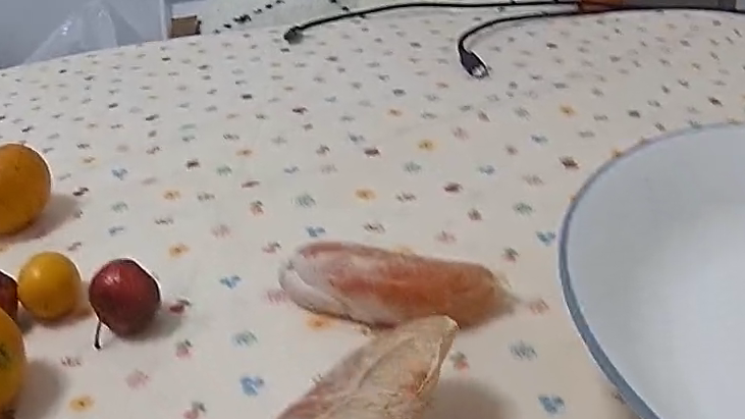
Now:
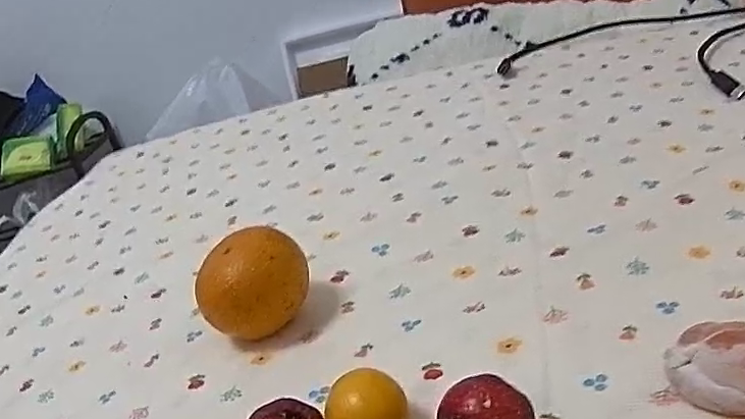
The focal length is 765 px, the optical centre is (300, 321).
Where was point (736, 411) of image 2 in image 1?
[323, 309]
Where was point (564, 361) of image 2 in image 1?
[214, 264]
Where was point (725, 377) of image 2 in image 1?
[312, 280]
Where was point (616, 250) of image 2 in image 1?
[296, 186]
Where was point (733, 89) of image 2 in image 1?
[476, 68]
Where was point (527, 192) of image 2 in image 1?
[252, 137]
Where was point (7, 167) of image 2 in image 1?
out of view
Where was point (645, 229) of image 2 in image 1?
[328, 173]
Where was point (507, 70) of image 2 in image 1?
[293, 37]
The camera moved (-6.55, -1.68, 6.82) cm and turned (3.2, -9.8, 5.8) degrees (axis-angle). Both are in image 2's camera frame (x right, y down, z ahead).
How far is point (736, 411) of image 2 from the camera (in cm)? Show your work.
Match in image 1: (323, 309)
Lens distortion: too large to triangulate
Depth by eye ≈ 17.9 cm
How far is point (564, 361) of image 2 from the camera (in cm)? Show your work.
Match in image 1: (214, 264)
Lens distortion: too large to triangulate
Depth by eye ≈ 22.6 cm
